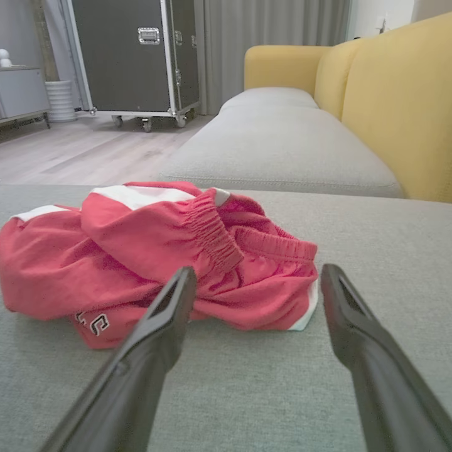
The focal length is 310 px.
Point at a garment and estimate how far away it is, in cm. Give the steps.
Pixel: (90, 258)
Edge pixels: (0, 275), (316, 247)
Size in pixels = sqrt((316 - 0)**2 + (275 - 247)**2) = 317 px
Actual size ~ 21.4 cm
Depth = focal length * actual size / size in pixels = 310 * 21.4 / 317 = 20.9 cm
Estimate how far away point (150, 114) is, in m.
2.534
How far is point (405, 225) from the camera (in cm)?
37.5
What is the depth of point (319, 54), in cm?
244.6
